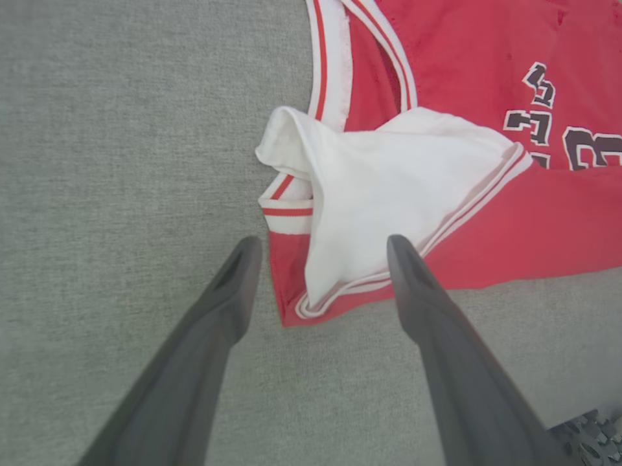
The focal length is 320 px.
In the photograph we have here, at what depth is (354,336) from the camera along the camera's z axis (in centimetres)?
18.0

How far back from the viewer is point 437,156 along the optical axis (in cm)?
16.5

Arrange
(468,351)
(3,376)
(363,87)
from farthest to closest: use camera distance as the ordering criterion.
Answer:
(363,87) > (3,376) > (468,351)

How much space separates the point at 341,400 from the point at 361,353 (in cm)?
2.8

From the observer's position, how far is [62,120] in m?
0.155

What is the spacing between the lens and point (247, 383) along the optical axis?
16.6 cm

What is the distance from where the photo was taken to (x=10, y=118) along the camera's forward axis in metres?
0.151

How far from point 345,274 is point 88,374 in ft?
0.411

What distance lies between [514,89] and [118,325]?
0.893ft

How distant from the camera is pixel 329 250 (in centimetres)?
15.2

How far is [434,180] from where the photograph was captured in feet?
0.539

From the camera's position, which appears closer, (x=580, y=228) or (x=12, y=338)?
(x=12, y=338)

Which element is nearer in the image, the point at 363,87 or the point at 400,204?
the point at 400,204

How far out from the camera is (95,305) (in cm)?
15.1

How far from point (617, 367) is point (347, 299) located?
0.855ft

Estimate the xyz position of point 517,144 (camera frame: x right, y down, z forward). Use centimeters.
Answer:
(12.0, -5.2, 17.4)

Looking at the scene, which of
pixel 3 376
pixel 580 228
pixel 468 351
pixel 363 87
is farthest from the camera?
pixel 580 228

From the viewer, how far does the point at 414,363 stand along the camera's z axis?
0.623 ft

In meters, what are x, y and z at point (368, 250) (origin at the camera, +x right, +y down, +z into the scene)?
(0.028, 0.008, 0.156)

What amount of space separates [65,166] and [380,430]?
21.6 centimetres

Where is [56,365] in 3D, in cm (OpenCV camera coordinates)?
(-11.3, 5.9, 14.8)

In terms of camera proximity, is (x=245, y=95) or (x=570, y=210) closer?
(x=245, y=95)

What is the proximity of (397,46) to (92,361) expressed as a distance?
0.769 ft
